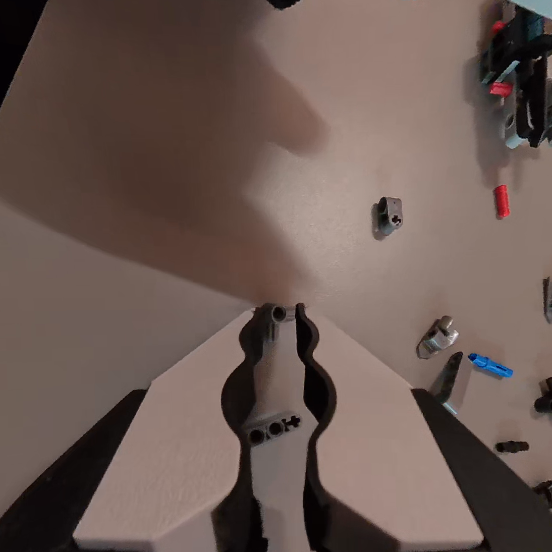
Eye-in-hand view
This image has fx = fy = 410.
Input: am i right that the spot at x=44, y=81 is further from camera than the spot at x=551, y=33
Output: No.
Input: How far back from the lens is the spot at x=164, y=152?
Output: The distance between the camera and the spot at x=164, y=152 comes out to 16.8 cm.
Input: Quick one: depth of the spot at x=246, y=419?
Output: From the lens, the spot at x=246, y=419 is about 15.2 cm away.
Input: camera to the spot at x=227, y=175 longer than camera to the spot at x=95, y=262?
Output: Yes.
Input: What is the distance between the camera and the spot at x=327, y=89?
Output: Along the camera's viewing axis, the spot at x=327, y=89 is 19.8 cm out.
